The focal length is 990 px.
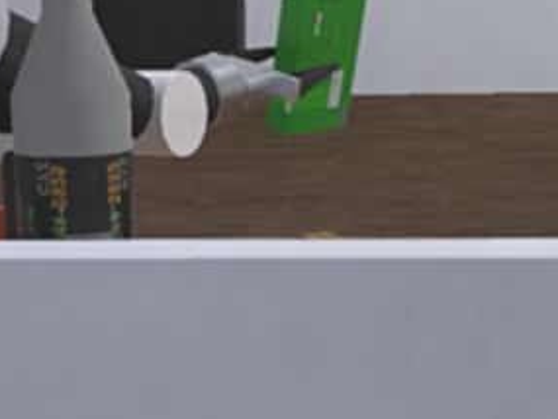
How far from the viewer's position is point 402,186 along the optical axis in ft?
4.170

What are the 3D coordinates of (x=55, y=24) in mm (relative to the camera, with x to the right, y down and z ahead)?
(-137, -114, 609)

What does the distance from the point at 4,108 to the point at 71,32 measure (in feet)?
0.338

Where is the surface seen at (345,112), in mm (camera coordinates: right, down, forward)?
(79, -115, 1188)

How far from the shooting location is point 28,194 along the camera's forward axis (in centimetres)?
61.6

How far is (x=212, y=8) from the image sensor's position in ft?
7.569

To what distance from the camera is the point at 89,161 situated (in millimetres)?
608

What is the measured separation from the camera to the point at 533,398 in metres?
0.229

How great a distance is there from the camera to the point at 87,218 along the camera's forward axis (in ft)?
2.011

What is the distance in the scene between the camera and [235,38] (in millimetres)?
2318

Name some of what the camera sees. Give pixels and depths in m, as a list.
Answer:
- box (316, 42): 1.114 m

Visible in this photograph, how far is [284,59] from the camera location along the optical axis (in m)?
1.125

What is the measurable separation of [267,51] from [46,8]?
1.739 ft
